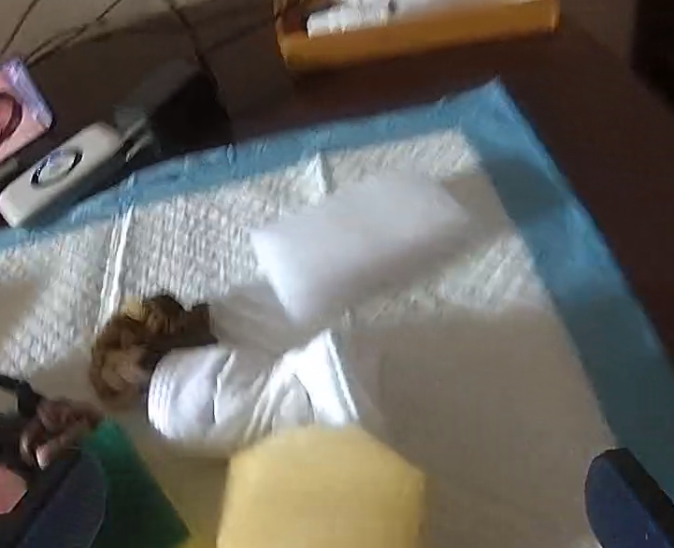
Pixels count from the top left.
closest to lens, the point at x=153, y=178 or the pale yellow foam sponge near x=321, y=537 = pale yellow foam sponge near x=321, y=537
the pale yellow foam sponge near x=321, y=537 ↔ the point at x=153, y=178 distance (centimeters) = 26.4
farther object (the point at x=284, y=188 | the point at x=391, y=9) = point at x=391, y=9
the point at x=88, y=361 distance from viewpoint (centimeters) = 25.6
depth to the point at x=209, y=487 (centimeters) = 20.0
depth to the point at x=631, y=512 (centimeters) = 8.6
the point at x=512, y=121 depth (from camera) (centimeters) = 31.5
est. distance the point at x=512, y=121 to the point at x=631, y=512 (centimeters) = 26.9
